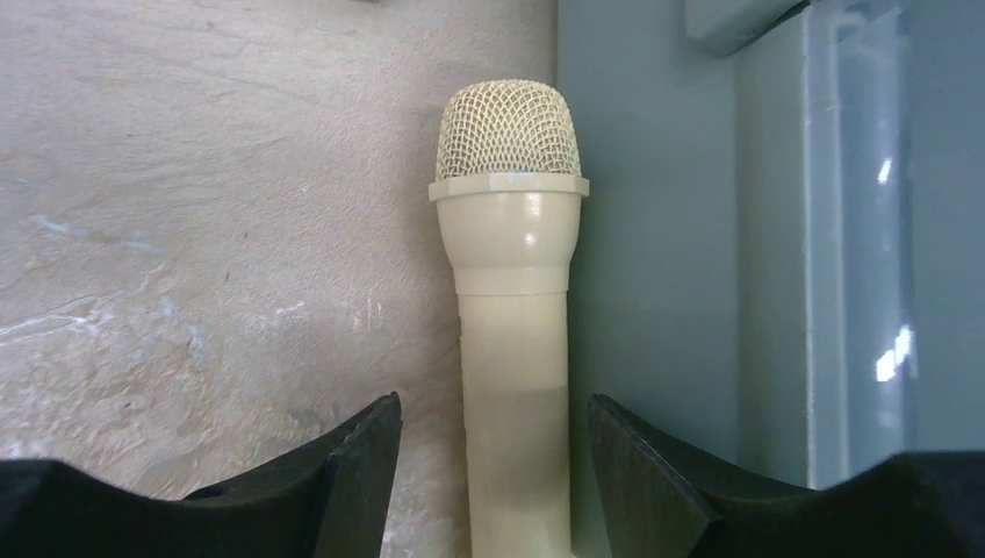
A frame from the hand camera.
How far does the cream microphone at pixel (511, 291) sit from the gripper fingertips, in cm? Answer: 3.5
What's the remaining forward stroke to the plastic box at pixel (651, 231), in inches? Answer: 1.2
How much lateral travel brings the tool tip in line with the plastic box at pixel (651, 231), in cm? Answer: right 4.5
